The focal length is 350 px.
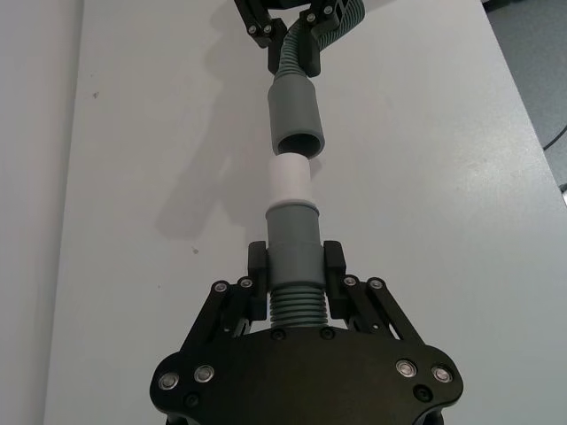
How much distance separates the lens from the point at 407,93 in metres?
0.341

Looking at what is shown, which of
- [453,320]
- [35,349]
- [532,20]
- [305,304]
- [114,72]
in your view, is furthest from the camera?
[532,20]

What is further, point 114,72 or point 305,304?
point 114,72

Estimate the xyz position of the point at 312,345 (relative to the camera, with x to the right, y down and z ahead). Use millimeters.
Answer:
(10, 43, 114)

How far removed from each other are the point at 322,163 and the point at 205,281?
15.4cm

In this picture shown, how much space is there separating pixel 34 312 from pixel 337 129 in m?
0.347

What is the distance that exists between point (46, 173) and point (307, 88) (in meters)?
0.313

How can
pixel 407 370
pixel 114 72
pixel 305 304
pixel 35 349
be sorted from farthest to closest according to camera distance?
1. pixel 114 72
2. pixel 35 349
3. pixel 305 304
4. pixel 407 370

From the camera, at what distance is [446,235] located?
28.7 cm

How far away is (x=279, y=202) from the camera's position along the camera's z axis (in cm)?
17.3

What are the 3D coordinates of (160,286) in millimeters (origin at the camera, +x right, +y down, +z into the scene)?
(-111, 66, 318)

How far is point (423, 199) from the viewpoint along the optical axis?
11.84 inches

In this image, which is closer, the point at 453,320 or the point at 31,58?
the point at 453,320

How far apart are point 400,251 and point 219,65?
285mm

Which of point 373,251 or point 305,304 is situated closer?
point 305,304

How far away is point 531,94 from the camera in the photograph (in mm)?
1135

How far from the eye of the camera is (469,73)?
1.094 feet

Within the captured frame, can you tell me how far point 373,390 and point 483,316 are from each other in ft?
0.666

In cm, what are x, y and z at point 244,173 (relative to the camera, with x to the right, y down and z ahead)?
(-3.7, -3.9, 33.9)

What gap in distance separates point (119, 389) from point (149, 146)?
23.6 centimetres

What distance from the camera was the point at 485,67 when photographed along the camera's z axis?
33.3 centimetres

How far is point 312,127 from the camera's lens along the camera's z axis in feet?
0.634

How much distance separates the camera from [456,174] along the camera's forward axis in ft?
0.994
